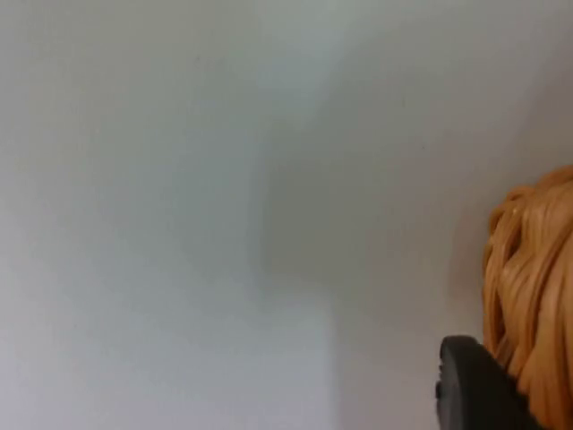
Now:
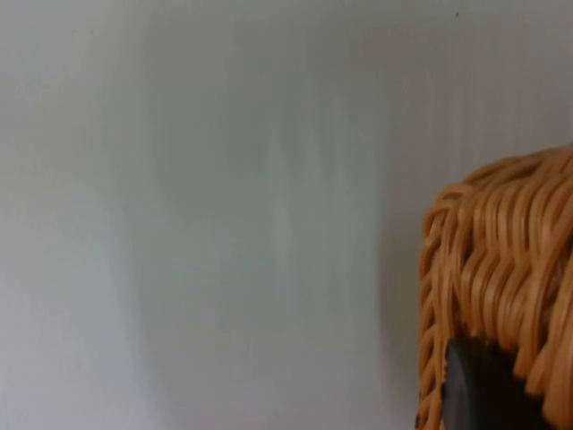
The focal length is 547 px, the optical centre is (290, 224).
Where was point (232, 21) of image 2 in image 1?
[398, 84]
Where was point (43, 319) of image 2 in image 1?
[94, 390]
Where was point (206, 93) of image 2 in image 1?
[344, 166]
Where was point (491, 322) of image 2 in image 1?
moved
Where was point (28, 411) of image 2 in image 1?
out of view
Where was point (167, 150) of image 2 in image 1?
[282, 225]
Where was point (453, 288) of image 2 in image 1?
moved
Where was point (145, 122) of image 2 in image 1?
[263, 187]
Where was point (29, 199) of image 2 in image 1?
[112, 250]
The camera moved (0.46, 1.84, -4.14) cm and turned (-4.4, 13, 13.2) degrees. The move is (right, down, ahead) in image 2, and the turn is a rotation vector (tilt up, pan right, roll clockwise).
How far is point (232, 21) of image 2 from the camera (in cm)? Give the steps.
Match in image 1: (398, 84)
Lens distortion: small
With the camera's turn undone = (398, 84) rotated by (4.4, -13, -13.2) degrees = (235, 33)
Parallax in y = 33 - 21 = 12 px
Pixels from centre = 33 - 224 = -191 px
Depth = (focal length * move down - pixels from centre * move ahead) / parallax = (547 * 1.84 - (-191) * (-4.14)) / 12 = (1006.48 - 790.74) / 12 = 215.74 / 12 = 18.0 cm
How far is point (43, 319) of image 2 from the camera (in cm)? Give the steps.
Match in image 1: (94, 390)
Lens distortion: small
With the camera's turn undone = (94, 390) rotated by (4.4, -13, -13.2) degrees = (-9, 419)
Parallax in y = 419 - 319 = 100 px
Pixels from centre = 419 - 224 = 195 px
Depth = (focal length * move down - pixels from centre * move ahead) / parallax = (547 * 1.84 - 195 * (-4.14)) / 100 = (1006.48 - (-807.3)) / 100 = 1813.78 / 100 = 18.1 cm
